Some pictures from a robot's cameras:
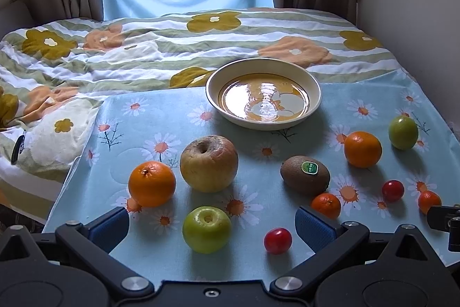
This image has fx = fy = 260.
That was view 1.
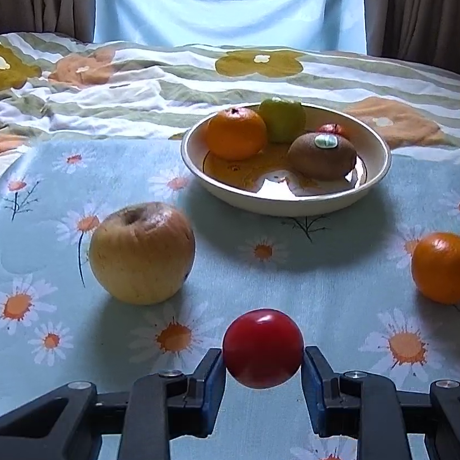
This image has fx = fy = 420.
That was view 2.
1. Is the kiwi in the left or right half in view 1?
right
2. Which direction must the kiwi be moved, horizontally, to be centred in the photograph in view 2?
left
